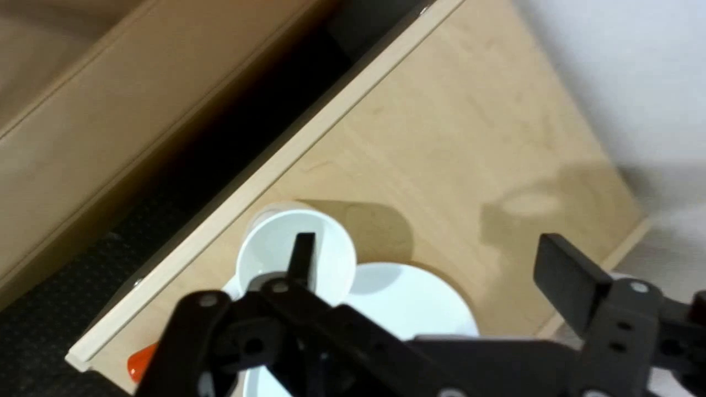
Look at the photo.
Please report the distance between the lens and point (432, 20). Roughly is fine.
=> Approx. 407 millimetres.
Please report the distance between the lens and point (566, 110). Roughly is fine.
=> Approx. 465 millimetres.
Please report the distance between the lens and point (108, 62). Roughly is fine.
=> Approx. 380 millimetres.
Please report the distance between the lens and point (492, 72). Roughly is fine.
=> Approx. 429 millimetres.
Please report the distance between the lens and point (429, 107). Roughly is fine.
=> Approx. 415 millimetres.
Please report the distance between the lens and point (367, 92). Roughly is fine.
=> Approx. 398 millimetres.
